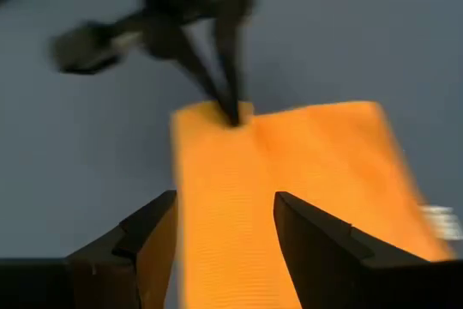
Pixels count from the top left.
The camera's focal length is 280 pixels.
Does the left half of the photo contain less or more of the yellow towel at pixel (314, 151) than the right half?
less
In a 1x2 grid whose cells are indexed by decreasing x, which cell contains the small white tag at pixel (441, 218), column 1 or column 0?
column 0
